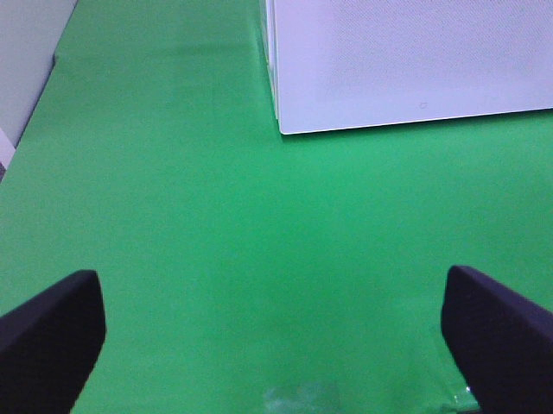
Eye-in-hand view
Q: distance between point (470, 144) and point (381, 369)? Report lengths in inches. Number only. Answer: 11.8
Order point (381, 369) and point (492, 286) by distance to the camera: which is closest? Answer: point (492, 286)
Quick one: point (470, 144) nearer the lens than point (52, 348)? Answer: no
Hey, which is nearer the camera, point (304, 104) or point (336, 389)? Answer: point (336, 389)
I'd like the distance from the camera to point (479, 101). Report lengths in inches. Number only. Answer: 20.8
